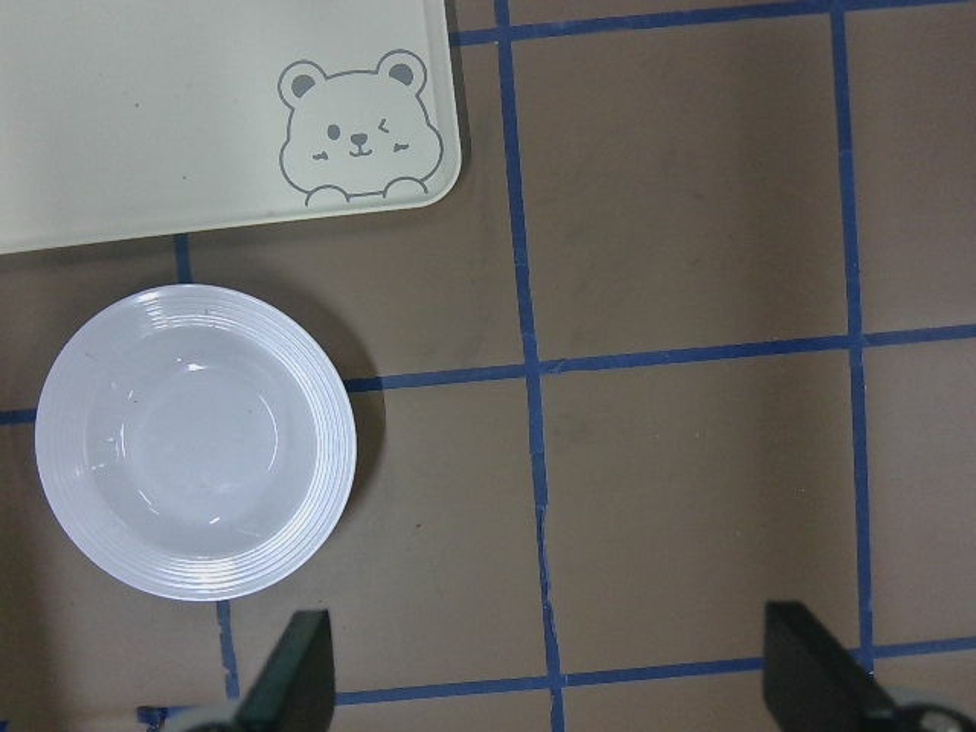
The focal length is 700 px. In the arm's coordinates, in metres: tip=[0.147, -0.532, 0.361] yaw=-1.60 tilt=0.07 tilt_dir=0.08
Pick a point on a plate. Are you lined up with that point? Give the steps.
Plate: pixel (194, 438)
Spot straight below the gripper: (513, 434)
Offset right in the picture ~ -0.234 m
Offset up in the picture ~ 0.000 m
Picture right, in the arm's axes = (cos(yaw), sin(yaw)) = (cos(-1.60), sin(-1.60)) = (-0.029, -1.000)
Picture up, in the arm's axes = (-sin(yaw), cos(yaw)) = (1.000, -0.029)
Move = offset right * picture right + offset up * picture up = -0.234 * (-0.029, -1.000) + 0.000 * (1.000, -0.029) = (0.007, 0.234) m
Target = tip + move = (0.147, -0.532) + (0.007, 0.234) = (0.154, -0.298) m
Length of the move = sqrt(0.007**2 + 0.234**2) = 0.234 m
Lined up (within 0.02 m)? 0.234 >= 0.02, so no
